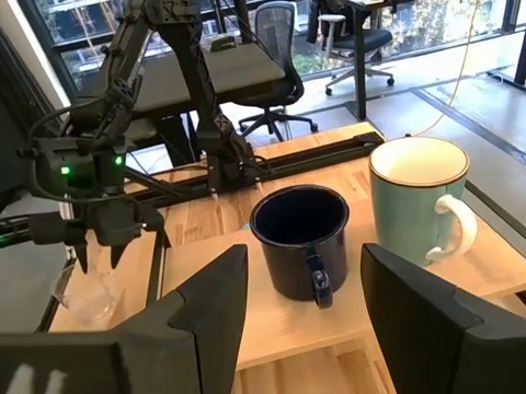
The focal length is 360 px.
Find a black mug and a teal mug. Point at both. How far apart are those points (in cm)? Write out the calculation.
Black mug: at (301, 213), depth ≈ 41.2 cm
Teal mug: at (418, 164), depth ≈ 34.9 cm
Gap across the image ≈ 12.1 cm
Depth gap = 41.2 − 34.9 = 6.3 cm
Straight-line distance = √(gap across the image² + depth gap²) = √(12.1² + 6.3²) = 13.6 cm
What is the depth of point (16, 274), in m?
2.139
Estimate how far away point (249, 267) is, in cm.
44.3
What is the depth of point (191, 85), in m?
0.697
